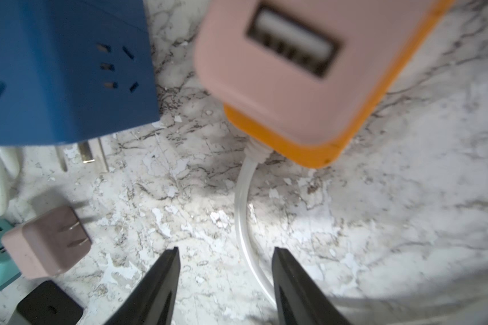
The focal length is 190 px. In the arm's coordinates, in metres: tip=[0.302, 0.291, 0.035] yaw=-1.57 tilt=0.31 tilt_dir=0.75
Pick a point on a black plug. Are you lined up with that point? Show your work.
Black plug: pixel (49, 305)
Going straight down, the gripper lands at: (231, 225)
Offset right in the image ≈ -0.163 m
Offset up in the image ≈ -0.094 m
Image right, in the arm's axes = (cos(yaw), sin(yaw)) = (cos(-1.57), sin(-1.57)) = (0.001, -1.000)
Image up, in the arm's axes = (-sin(yaw), cos(yaw)) = (1.000, 0.001)
Move = offset right * image right + offset up * image up = -0.163 * (0.001, -1.000) + (-0.094) * (1.000, 0.001) = (-0.094, 0.163) m
Target = tip + move = (0.302, 0.291) + (-0.094, 0.163) = (0.208, 0.454) m
Distance to move = sqrt((-0.094)^2 + 0.163^2) = 0.188 m
Lined up (within 0.02 m)? 0.188 >= 0.02, so no
